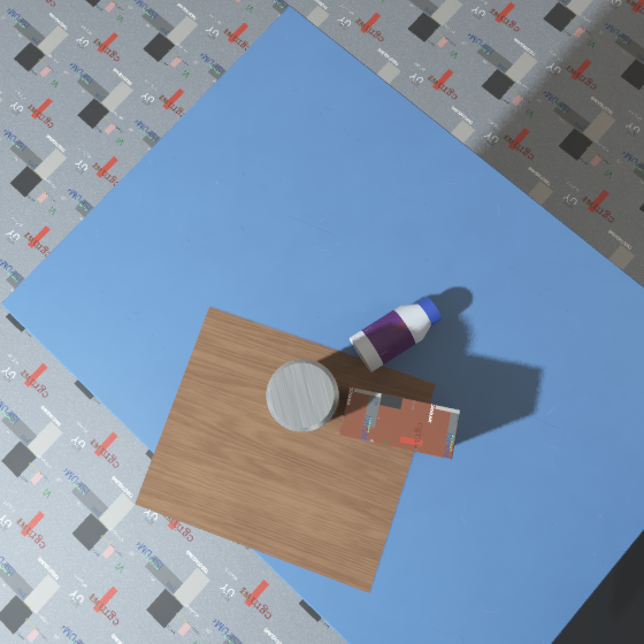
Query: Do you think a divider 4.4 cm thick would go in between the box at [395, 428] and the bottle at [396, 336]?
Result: no
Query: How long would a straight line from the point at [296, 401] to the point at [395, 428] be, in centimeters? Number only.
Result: 10.2
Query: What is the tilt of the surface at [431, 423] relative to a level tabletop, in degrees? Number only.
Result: 0
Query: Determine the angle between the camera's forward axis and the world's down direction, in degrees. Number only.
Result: 9
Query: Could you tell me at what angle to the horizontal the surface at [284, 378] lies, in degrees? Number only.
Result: 1
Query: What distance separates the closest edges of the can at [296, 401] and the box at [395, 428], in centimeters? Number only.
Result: 0.7
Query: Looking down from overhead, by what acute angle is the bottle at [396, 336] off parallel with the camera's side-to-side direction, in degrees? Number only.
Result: 32
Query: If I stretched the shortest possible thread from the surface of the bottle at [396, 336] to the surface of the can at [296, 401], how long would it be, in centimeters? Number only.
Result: 3.8
